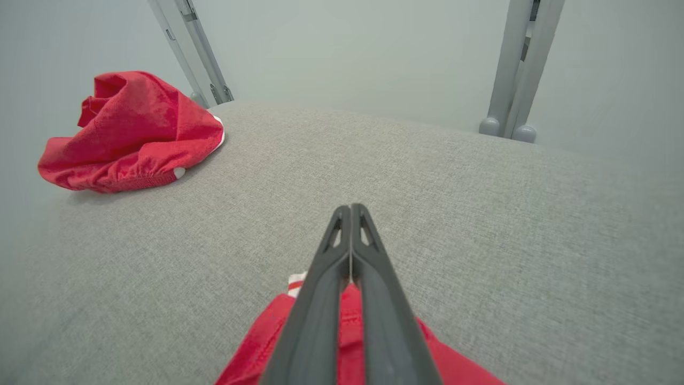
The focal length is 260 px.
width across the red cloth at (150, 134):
12.9 centimetres
